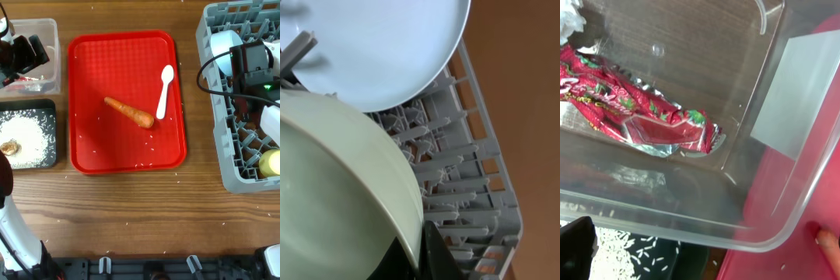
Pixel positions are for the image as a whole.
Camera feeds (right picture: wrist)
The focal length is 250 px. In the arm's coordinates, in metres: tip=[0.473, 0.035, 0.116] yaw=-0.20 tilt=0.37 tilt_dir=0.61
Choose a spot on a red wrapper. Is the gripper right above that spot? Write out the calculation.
Red wrapper: at (626, 116)
Going straight down, the gripper lands at: (679, 153)
Error right in the picture: about -0.040 m
Error up in the picture: about 0.034 m
Picture right, in the arm's axes = (cos(yaw), sin(yaw)) = (cos(-0.20), sin(-0.20)) = (0.980, -0.199)
Picture up, in the arm's axes = (-sin(yaw), cos(yaw)) = (0.199, 0.980)
Move = error right * picture right + error up * picture up = -0.040 * (0.980, -0.199) + 0.034 * (0.199, 0.980) = (-0.032, 0.041) m
Goal = tip + move = (0.473, 0.035) + (-0.032, 0.041) = (0.441, 0.076) m
Length of the move = sqrt((-0.032)^2 + 0.041^2) = 0.052 m
Lined up (within 0.02 m)? 0.052 >= 0.02, so no
